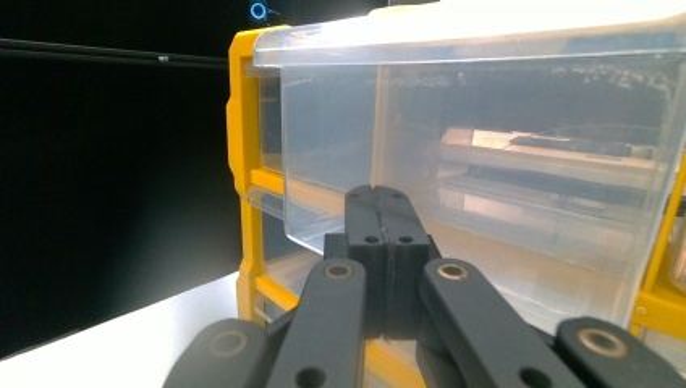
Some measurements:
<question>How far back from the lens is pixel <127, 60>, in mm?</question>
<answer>1076</answer>
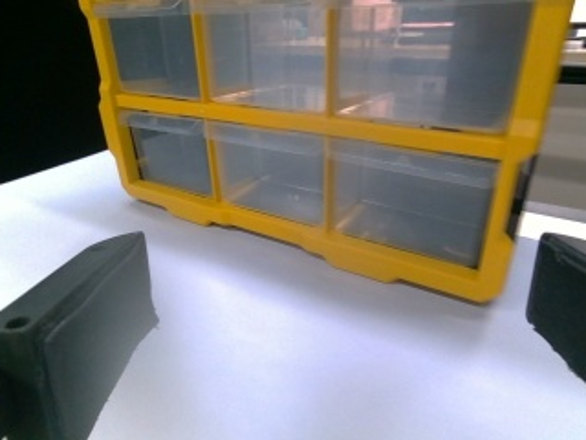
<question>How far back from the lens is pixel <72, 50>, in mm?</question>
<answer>1356</answer>
